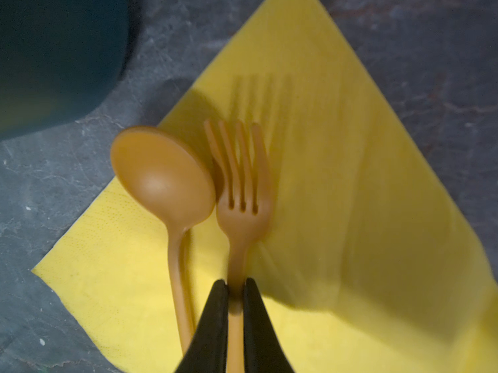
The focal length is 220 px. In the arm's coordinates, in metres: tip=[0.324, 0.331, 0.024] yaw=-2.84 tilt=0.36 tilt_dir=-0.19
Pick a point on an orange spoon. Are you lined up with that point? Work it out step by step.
Orange spoon: pixel (162, 177)
Going straight down, the gripper lands at: (233, 295)
Gap right in the image ≈ -0.025 m
Gap up in the image ≈ 0.049 m
Image right, in the arm's axes = (cos(yaw), sin(yaw)) = (cos(-2.84), sin(-2.84)) = (-0.955, -0.297)
Image up, in the arm's axes = (-sin(yaw), cos(yaw)) = (0.297, -0.955)
Move = gap right × image right + gap up × image up = -0.025 × (-0.955, -0.297) + 0.049 × (0.297, -0.955) = (0.038, -0.039) m
Target = tip + move = (0.324, 0.331) + (0.038, -0.039) = (0.362, 0.292) m
Distance to move = √(0.038² + (-0.039)²) = 0.054 m
Lined up (within 0.02 m)? 0.054 ≥ 0.02, so no
